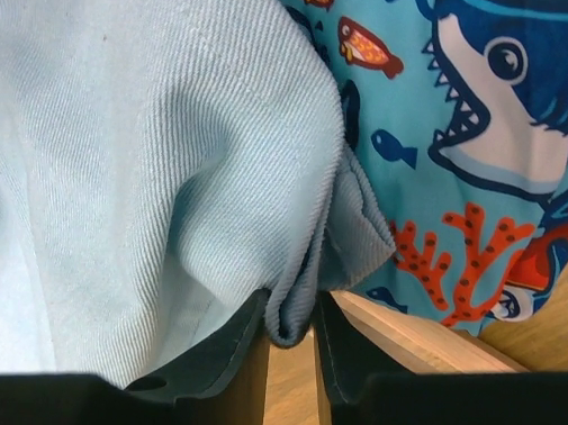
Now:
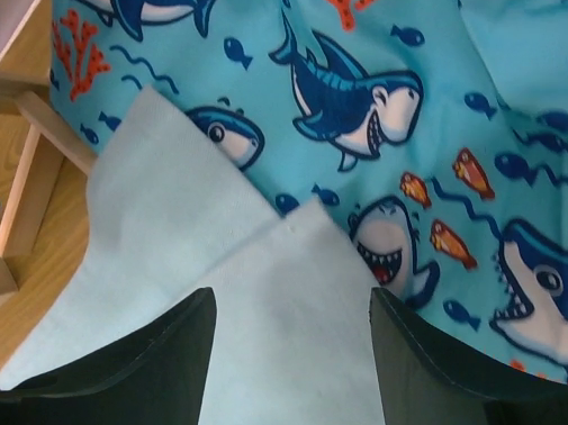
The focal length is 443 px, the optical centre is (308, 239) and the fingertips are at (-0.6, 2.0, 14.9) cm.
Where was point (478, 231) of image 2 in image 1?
[399, 15]
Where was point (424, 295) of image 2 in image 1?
[352, 133]
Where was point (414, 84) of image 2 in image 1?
out of view
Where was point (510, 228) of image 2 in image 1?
out of view
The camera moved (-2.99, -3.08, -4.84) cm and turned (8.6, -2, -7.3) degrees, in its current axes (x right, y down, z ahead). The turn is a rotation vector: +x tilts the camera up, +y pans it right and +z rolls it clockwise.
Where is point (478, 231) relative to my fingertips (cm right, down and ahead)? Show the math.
In image 1: (399, 15)
Lens distortion: small
Corrected for the turn = (399, 15) rotated by (-8.6, 2, 7.3) degrees = (432, 105)
Disparity in y = 105 − 231 = -126 px
Pixels from centre = 105 − 239 = -134 px
Depth = (focal length × move down − pixels from centre × move ahead) ÷ disparity = (443 × (-3.08) − (-134) × (-4.84)) ÷ (-126) = (-1364.44 − 648.56) ÷ (-126) = -2013 ÷ (-126) = 16.0 cm
Right of the camera = (x − centre x) × depth ÷ focal length = (478 − 308) × 16.0 ÷ 443 = 6.1 cm
Down from the camera = (y − centre y) × depth ÷ focal length = (231 − 239) × 16.0 ÷ 443 = -0.3 cm
From the fingertips = (right, down, depth) − fingertips = (6.1, -0.3, 16.0) − (-0.6, 2.0, 14.9) = (6.7, -2.3, 1.1) cm
Would the fingertips close on that exact spot? no
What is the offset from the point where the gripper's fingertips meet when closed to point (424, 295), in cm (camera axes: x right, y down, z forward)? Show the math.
In image 1: (352, 133)
Lens distortion: small
Corrected for the turn = (352, 133) rotated by (-8.6, 2, 7.3) degrees = (375, 208)
Disparity in y = 208 − 295 = -87 px
Pixels from centre = 208 − 239 = -31 px
Depth = (focal length × move down − pixels from centre × move ahead) ÷ disparity = (443 × (-3.08) − (-31) × (-4.84)) ÷ (-87) = (-1364.44 − 150.04) ÷ (-87) = -1514.48 ÷ (-87) = 17.4 cm
Right of the camera = (x − centre x) × depth ÷ focal length = (424 − 308) × 17.4 ÷ 443 = 4.6 cm
Down from the camera = (y − centre y) × depth ÷ focal length = (295 − 239) × 17.4 ÷ 443 = 2.2 cm
From the fingertips = (right, down, depth) − fingertips = (4.6, 2.2, 17.4) − (-0.6, 2.0, 14.9) = (5.2, 0.2, 2.5) cm
Would the fingertips close on that exact spot? no
